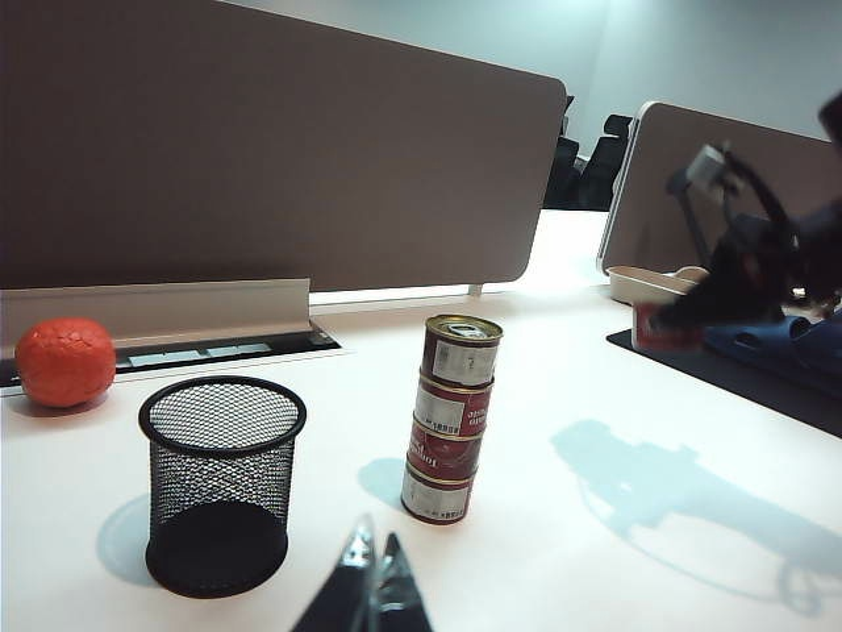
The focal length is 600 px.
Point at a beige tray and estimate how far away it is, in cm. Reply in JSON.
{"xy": [651, 279], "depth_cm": 111.5}
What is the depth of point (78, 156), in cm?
57.8
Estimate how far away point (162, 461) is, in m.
0.316
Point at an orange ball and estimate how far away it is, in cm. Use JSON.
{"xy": [65, 358], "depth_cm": 46.1}
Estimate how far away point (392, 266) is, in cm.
84.8
